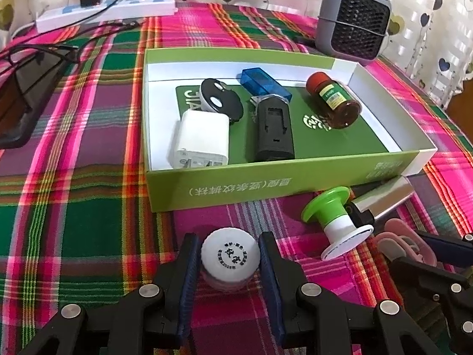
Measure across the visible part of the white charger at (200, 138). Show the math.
Actual size ≈ 3.2 cm
Opposite edges: (176, 138), (228, 140)
Apparent size = sqrt((228 - 176)^2 + (140 - 138)^2) = 52 px
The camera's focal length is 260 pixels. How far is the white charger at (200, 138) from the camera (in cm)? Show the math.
Depth = focal length * actual size / apparent size = 260 * 3.2 / 52 = 16.0 cm
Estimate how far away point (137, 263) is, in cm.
12.5
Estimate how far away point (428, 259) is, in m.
0.130
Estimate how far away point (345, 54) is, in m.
0.336
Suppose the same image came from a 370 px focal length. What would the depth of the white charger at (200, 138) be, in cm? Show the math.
Depth = focal length * actual size / apparent size = 370 * 3.2 / 52 = 22.8 cm
